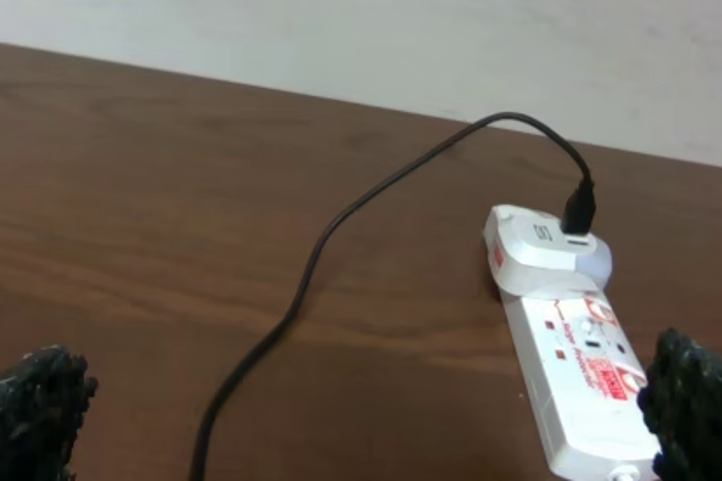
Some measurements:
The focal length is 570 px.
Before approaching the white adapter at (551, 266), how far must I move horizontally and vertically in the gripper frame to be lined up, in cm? 11.8 to the right; 11.1 down
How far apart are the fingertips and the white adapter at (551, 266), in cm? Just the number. 26.9
